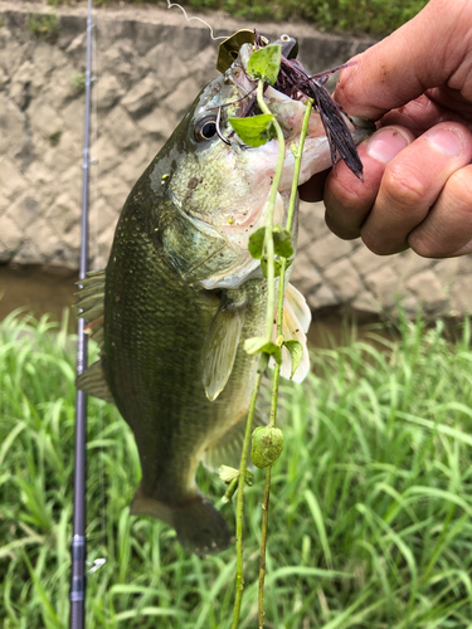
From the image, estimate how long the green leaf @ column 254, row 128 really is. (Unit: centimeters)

Around 2.0 centimeters long.

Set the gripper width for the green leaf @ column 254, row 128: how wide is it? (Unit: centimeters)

That'd be about 1.4 centimeters.

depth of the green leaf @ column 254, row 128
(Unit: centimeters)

That's 32.9 centimeters.

